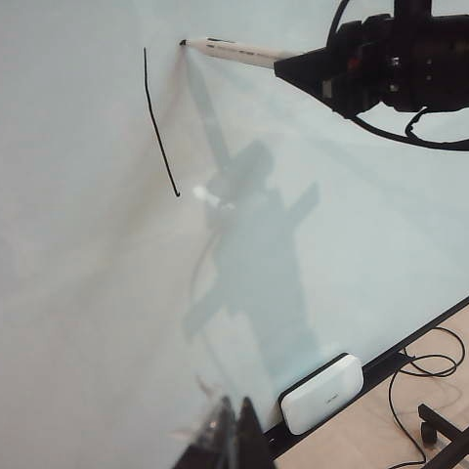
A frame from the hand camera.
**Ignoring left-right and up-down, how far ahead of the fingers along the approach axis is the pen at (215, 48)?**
Still 370 millimetres.

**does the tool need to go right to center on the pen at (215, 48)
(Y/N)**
N

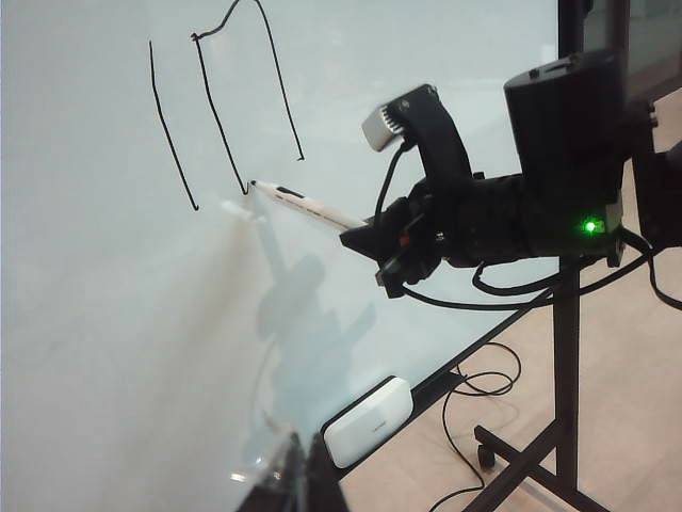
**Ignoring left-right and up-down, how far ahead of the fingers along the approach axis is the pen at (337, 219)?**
Still 302 millimetres.

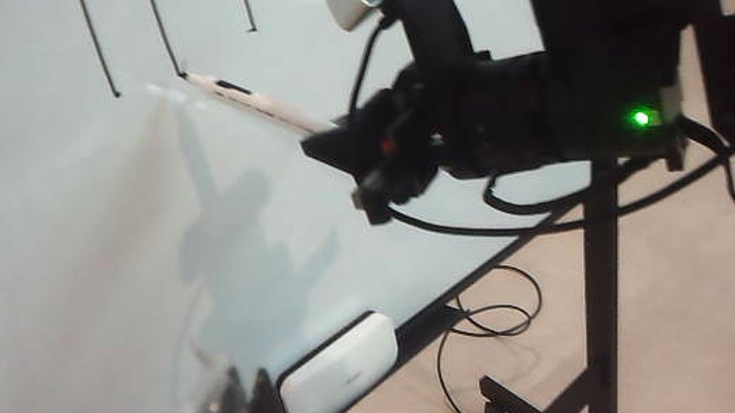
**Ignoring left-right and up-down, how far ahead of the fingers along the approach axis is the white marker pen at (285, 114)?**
Still 285 millimetres.

